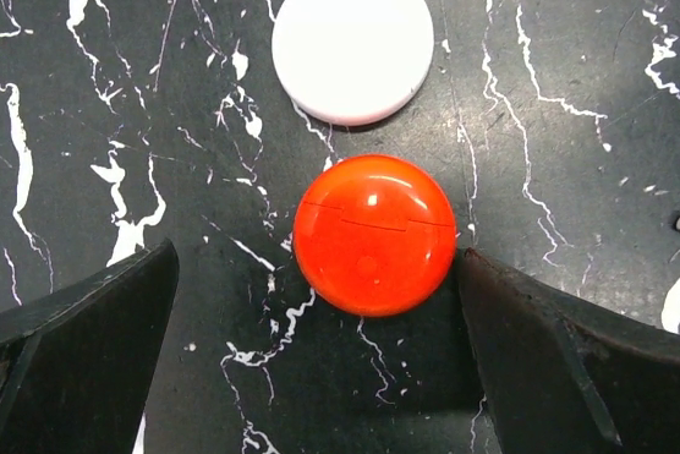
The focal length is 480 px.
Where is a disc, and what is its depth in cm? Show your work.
Position in the image: (352, 42)
Opposite edges: (279, 79), (425, 6)
Size in the image = sqrt((425 - 279)^2 + (79 - 6)^2) = 163 px
Real size ≈ 4.9 cm
Distance = focal length * real size / size in the image = 480 * 4.9 / 163 = 14.4 cm
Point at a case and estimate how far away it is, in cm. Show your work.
Position in the image: (374, 234)
Opposite edges: (294, 235), (456, 235)
Size in the image = 456 - 294 = 162 px
Real size ≈ 4.8 cm
Distance = focal length * real size / size in the image = 480 * 4.8 / 162 = 14.2 cm
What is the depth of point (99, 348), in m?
0.099
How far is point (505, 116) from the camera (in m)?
0.152
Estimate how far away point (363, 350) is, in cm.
16.1
